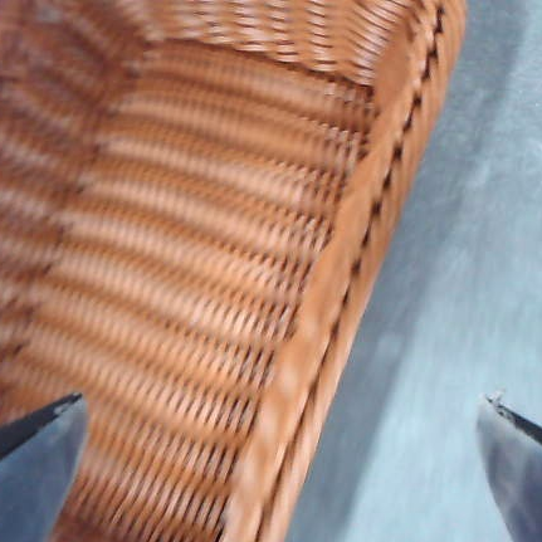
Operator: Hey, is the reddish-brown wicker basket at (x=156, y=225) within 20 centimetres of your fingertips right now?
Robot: yes
